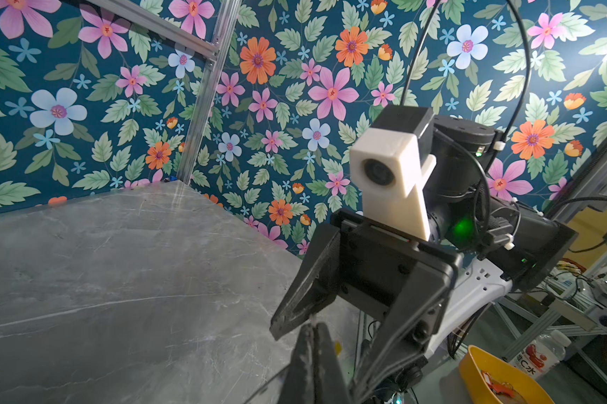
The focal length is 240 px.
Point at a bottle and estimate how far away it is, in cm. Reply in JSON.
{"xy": [541, 356], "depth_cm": 68.3}
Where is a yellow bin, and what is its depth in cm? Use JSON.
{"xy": [506, 370], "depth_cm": 66.4}
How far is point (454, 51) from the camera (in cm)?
57.6
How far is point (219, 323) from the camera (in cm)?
45.1
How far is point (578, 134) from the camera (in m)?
0.55
